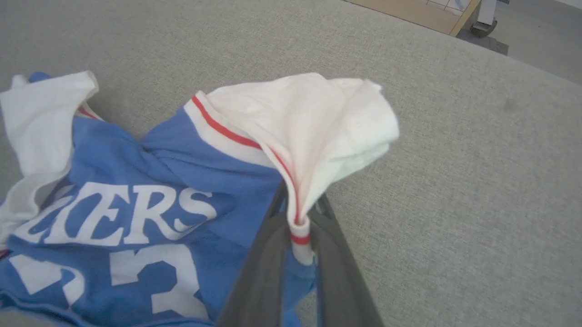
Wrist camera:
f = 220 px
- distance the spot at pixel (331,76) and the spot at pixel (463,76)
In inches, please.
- 4.6 inches.
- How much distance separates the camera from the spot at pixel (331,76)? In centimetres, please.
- 19.7 centimetres.
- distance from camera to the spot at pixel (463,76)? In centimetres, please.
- 19.4 centimetres.
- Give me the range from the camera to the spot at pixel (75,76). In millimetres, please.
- 181 millimetres.
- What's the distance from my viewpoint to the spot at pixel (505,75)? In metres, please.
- 0.195 metres.
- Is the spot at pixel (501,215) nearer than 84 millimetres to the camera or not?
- No.
